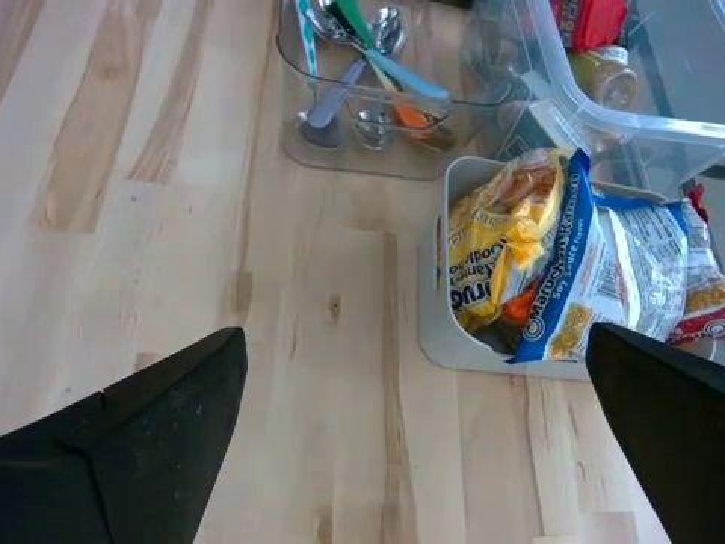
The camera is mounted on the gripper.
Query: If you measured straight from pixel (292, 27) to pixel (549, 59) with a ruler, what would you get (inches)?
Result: 10.5 in.
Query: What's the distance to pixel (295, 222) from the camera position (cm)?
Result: 38.6 cm.
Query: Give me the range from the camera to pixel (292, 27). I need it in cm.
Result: 47.2 cm.
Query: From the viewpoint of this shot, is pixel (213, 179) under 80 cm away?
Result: Yes.
